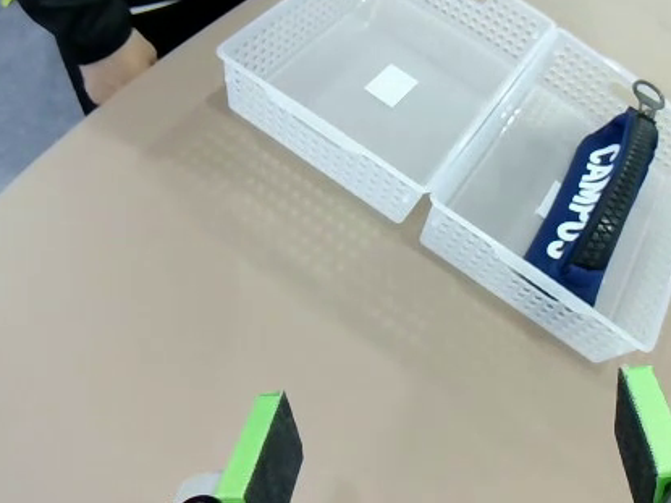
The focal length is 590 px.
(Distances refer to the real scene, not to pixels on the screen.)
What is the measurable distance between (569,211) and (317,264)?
0.240m

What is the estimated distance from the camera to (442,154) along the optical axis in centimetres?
54.6

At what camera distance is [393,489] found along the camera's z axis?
1.331ft

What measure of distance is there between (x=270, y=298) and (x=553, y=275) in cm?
23.6

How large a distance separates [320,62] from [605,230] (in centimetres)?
32.1

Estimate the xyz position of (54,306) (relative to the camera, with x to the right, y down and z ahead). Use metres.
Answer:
(-0.221, 0.044, 0.424)

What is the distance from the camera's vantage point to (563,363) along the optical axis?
471 mm

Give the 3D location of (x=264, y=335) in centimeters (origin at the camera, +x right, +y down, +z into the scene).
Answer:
(-5.5, 6.4, 44.3)

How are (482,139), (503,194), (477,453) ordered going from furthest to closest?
(503,194)
(482,139)
(477,453)

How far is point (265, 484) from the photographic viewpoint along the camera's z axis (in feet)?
0.374

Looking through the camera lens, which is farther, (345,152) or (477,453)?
(345,152)

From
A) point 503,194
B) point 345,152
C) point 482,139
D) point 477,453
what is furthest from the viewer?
point 503,194

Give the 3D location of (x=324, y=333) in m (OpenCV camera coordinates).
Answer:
(-0.009, 0.064, 0.452)

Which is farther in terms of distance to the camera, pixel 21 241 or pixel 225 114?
pixel 225 114

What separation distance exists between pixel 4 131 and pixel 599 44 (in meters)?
1.564

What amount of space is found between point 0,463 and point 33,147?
137.0cm

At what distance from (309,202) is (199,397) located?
188 millimetres

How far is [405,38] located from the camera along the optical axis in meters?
0.610

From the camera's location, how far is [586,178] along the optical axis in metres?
0.531

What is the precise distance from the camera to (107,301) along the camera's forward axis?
43.3cm

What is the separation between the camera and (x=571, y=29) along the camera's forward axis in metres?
0.676

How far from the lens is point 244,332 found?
0.442 m

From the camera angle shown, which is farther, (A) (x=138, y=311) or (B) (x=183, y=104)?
(B) (x=183, y=104)
